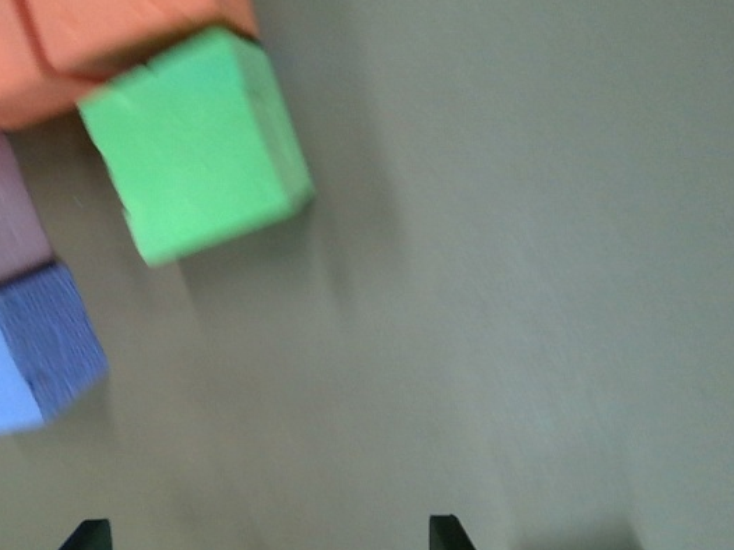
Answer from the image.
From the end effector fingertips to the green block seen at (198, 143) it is 12.4 centimetres.
